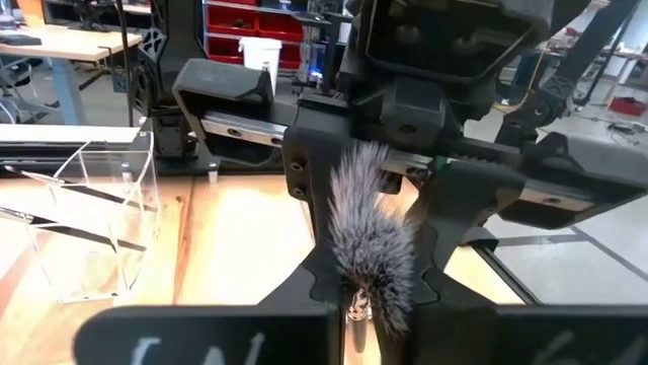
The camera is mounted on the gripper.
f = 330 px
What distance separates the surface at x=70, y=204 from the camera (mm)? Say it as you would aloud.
three hundred seventy-two millimetres
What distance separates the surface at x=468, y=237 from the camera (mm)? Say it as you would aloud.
four hundred six millimetres
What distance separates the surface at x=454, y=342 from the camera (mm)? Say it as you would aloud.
forty-six millimetres
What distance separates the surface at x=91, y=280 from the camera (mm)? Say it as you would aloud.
two hundred eighty-seven millimetres
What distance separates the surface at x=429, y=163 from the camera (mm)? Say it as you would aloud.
one hundred thirty-four millimetres
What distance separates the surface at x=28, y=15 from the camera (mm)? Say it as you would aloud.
one thousand five hundred nineteen millimetres
